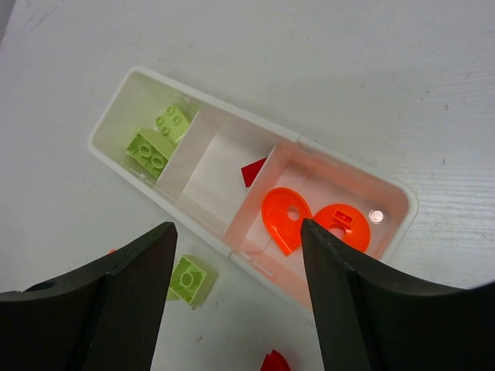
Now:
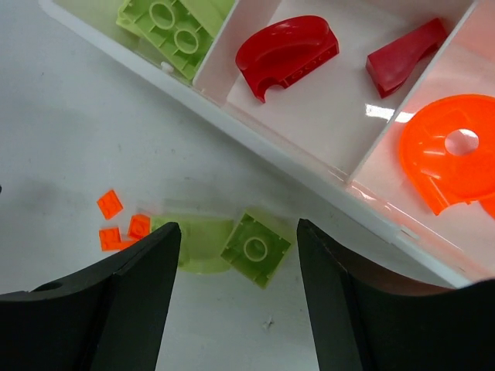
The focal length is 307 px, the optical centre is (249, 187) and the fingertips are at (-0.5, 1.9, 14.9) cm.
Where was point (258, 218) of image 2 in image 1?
[190, 260]
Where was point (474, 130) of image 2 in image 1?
[296, 207]
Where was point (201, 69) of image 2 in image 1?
[161, 176]
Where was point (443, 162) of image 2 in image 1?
[288, 225]
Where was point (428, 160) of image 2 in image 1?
[280, 223]
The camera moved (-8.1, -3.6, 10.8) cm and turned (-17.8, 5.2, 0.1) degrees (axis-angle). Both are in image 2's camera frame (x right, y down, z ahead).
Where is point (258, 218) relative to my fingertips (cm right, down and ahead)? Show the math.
Same point in image 1: (190, 260)
Lens distortion: small
With the camera's turn undone = (190, 260) rotated by (17.8, -5.2, -0.1) degrees = (162, 164)
Disparity in x = 162 − 258 = -96 px
Pixels from centre = 162 − 249 = -87 px
Depth = (focal length × move right − pixels from centre × move ahead) / disparity = (307 × (-8.1) − (-87) × 10.8) / (-96) = (-2486.7 − (-939.6)) / (-96) = -1547.1 / (-96) = 16.1 cm
Right of the camera = (x − centre x) × depth / focal length = (258 − 249) × 16.1 / 307 = 0.5 cm
Down from the camera = (y − centre y) × depth / focal length = (218 − 187) × 16.1 / 307 = 1.6 cm
From the fingertips = (right, down, depth) − fingertips = (0.5, 1.6, 16.1) − (-0.5, 1.9, 14.9) = (1.0, -0.3, 1.2) cm
Between the fingers? maybe
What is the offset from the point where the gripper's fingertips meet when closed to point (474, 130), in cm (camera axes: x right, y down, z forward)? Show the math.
Same point in image 1: (296, 207)
Lens distortion: small
With the camera's turn undone = (296, 207) rotated by (17.8, -5.2, -0.1) degrees = (268, 110)
Disparity in x = 268 − 474 = -206 px
Pixels from centre = 268 − 249 = 19 px
Depth = (focal length × move right − pixels from centre × move ahead) / disparity = (307 × (-8.1) − 19 × 10.8) / (-206) = (-2486.7 − 205.2) / (-206) = -2691.9 / (-206) = 13.1 cm
Right of the camera ≈ 9.8 cm
Down from the camera ≈ -2.5 cm
From the fingertips = (right, down, depth) − fingertips = (9.8, -2.5, 13.1) − (-0.5, 1.9, 14.9) = (10.3, -4.4, -1.8) cm
Between the fingers? no
